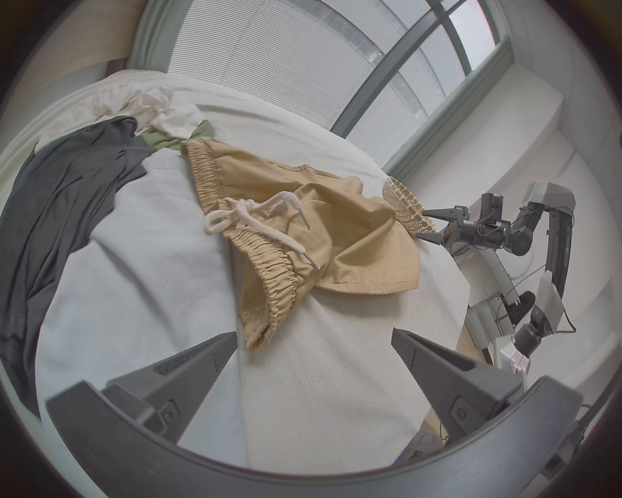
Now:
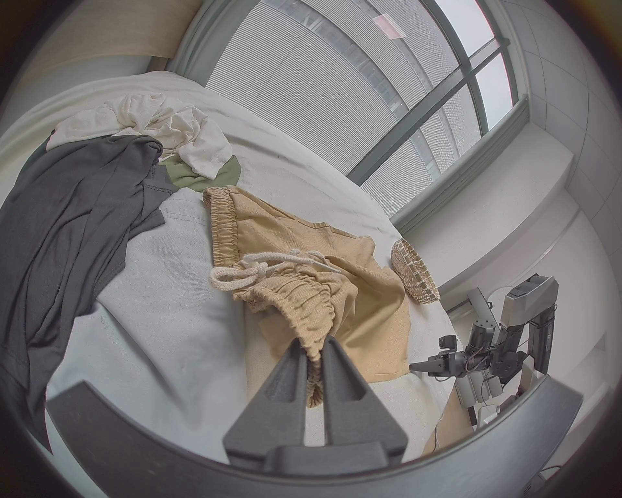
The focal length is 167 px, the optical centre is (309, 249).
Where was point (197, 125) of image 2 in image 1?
[166, 98]
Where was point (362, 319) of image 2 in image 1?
[354, 242]
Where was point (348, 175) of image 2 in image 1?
[331, 128]
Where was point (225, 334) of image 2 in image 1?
[211, 255]
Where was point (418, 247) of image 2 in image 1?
[414, 191]
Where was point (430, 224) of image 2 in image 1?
[424, 170]
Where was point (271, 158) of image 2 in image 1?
[244, 118]
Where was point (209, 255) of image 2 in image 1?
[192, 194]
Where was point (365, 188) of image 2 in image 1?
[350, 138]
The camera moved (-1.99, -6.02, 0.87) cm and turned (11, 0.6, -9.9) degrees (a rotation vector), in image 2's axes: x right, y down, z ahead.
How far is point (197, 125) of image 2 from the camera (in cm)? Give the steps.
In image 1: (166, 98)
Lens distortion: too large to triangulate
Estimated depth ≈ 21.4 cm
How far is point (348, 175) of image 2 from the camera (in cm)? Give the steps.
In image 1: (331, 128)
Lens distortion: too large to triangulate
Estimated depth ≈ 145.0 cm
